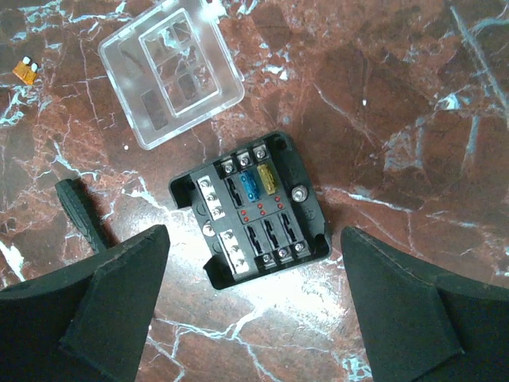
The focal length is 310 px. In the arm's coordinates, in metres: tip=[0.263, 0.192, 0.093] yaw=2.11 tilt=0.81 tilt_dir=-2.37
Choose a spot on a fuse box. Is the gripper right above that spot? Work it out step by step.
Fuse box: pixel (249, 211)
Spot straight below the gripper: (268, 212)
Gap right in the image ≈ -0.013 m
Gap up in the image ≈ 0.001 m
Image right, in the arm's axes = (cos(yaw), sin(yaw)) = (cos(2.11), sin(2.11)) = (-0.513, 0.858)
Image up, in the arm's axes = (-sin(yaw), cos(yaw)) = (-0.858, -0.513)
Move = gap right · image right + gap up · image up = -0.013 · (-0.513, 0.858) + 0.001 · (-0.858, -0.513) = (0.006, -0.012) m
Goal = tip + move = (0.263, 0.192) + (0.006, -0.012) = (0.269, 0.180) m
Distance to move = √(0.006² + (-0.012)²) = 0.013 m
Lined up (within 0.02 m)? 0.013 < 0.02, so yes
